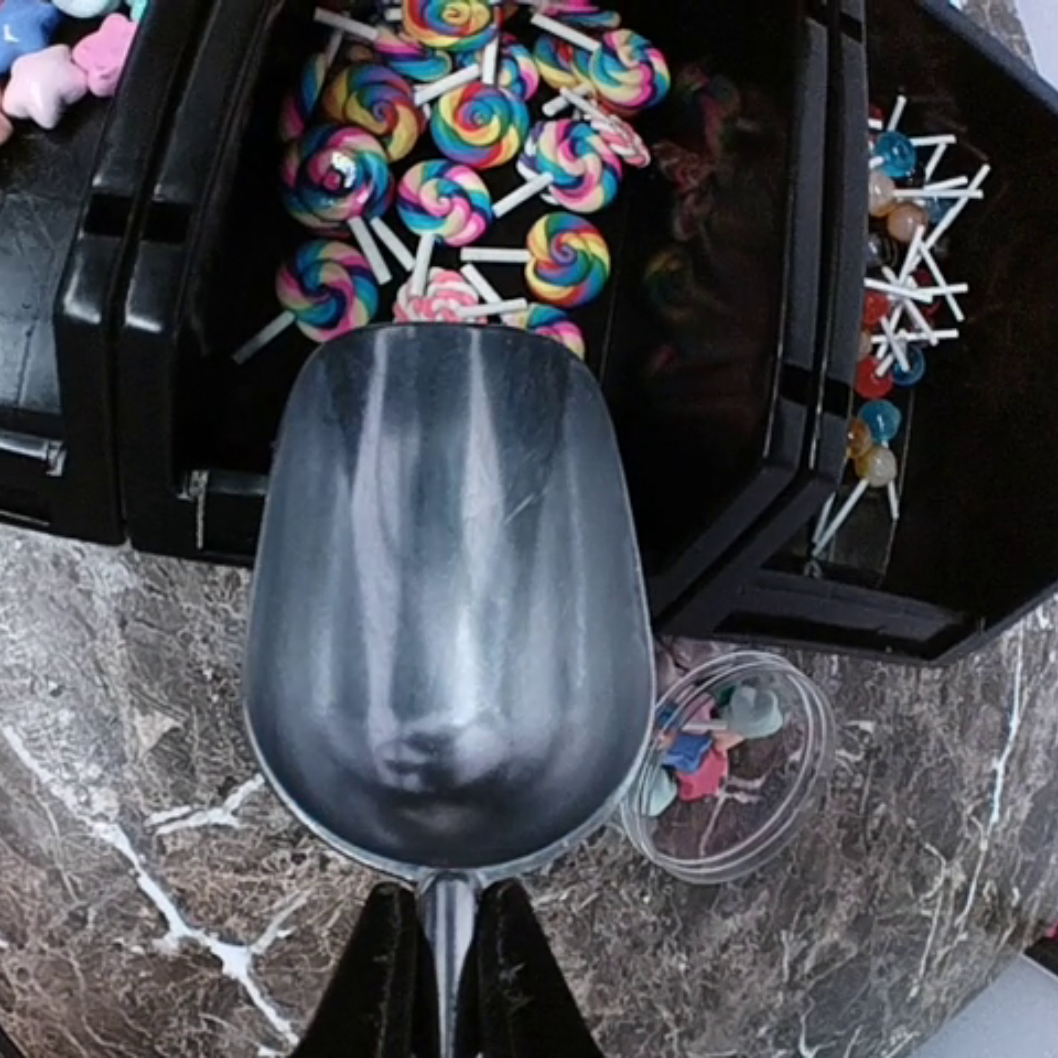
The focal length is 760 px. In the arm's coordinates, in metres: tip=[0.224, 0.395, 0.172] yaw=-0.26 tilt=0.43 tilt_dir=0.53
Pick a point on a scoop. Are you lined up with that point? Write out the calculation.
Scoop: at (450, 684)
Where the gripper would land: (296, 625)
Offset right in the picture ≈ 0.006 m
Offset up in the picture ≈ 0.029 m (as if seen from straight overhead; perspective puts the point's pixel below the landing spot)
Picture right, in the arm's axes = (cos(yaw), sin(yaw)) = (cos(-0.26), sin(-0.26)) = (0.966, -0.257)
Picture up, in the arm's axes = (-sin(yaw), cos(yaw)) = (0.257, 0.966)
Move = offset right * picture right + offset up * picture up = 0.006 * (0.966, -0.257) + 0.029 * (0.257, 0.966) = (0.013, 0.026) m
New position = tip + move = (0.224, 0.395) + (0.013, 0.026) = (0.237, 0.421) m
Length of the move = sqrt(0.013^2 + 0.026^2) = 0.029 m
Lined up (within 0.02 m)? 0.029 >= 0.02, so no
